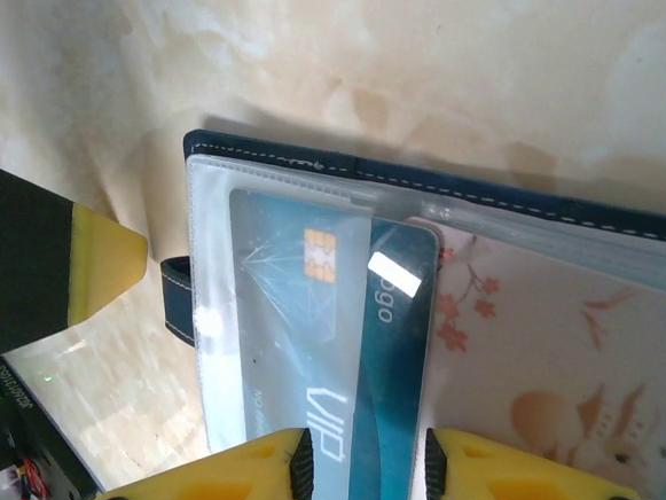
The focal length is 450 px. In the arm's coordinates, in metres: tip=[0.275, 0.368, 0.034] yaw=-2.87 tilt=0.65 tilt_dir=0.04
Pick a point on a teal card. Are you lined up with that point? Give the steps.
Teal card: at (344, 333)
Where the gripper would land if lowered straight down: (386, 435)
Offset right in the image: about -0.010 m
Offset up in the image: about 0.023 m
Image right, in the arm's axes = (cos(yaw), sin(yaw)) = (cos(-2.87), sin(-2.87)) = (-0.963, -0.268)
Image up, in the arm's axes = (-sin(yaw), cos(yaw)) = (0.268, -0.963)
Move = offset right * image right + offset up * image up = -0.010 * (-0.963, -0.268) + 0.023 * (0.268, -0.963) = (0.016, -0.019) m
Target = tip + move = (0.275, 0.368) + (0.016, -0.019) = (0.291, 0.349) m
Distance to move = sqrt(0.016^2 + (-0.019)^2) = 0.025 m
Lined up (within 0.02 m)? 0.025 >= 0.02, so no
